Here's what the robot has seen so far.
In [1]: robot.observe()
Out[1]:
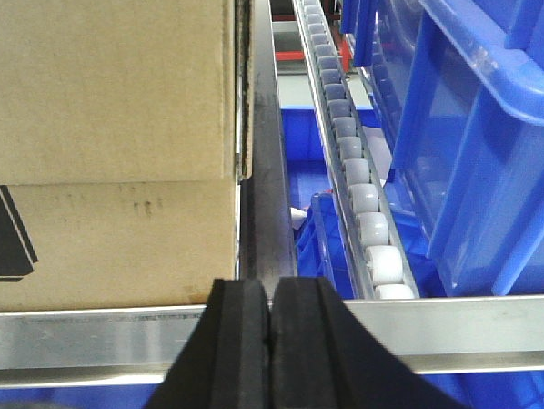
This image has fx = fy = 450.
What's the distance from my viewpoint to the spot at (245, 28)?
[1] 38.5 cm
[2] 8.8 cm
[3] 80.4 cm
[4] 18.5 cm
4

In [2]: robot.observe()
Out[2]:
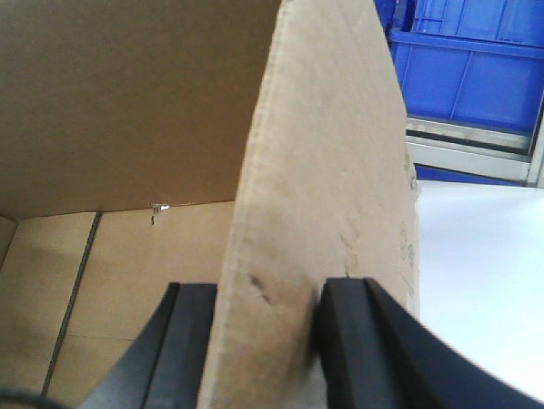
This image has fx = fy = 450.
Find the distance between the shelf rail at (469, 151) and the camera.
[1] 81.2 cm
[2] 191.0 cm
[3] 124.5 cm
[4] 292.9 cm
1

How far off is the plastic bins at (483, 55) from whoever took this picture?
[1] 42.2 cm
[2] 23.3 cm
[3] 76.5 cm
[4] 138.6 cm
3

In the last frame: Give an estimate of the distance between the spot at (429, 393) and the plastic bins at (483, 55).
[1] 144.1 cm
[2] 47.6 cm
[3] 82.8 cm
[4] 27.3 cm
3

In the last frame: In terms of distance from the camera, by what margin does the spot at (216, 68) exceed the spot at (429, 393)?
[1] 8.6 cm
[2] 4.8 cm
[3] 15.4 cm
3

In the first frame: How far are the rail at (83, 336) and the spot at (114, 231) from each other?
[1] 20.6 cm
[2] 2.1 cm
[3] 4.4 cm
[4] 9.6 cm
4

